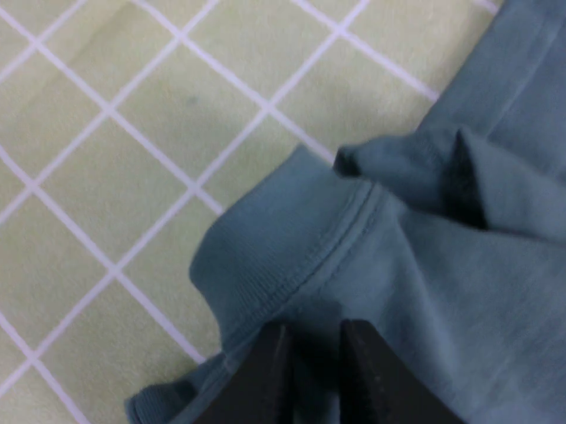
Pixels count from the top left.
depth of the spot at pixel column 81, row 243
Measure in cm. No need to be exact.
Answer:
Roughly 18 cm
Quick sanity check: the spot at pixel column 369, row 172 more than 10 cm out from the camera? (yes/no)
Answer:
Yes
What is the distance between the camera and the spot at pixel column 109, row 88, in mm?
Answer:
Roughly 201 mm
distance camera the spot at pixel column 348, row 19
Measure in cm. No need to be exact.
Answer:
Roughly 20 cm
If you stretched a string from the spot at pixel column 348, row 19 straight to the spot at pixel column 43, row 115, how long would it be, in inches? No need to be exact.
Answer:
Roughly 5 in
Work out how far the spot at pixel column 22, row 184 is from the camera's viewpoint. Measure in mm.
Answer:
Roughly 194 mm
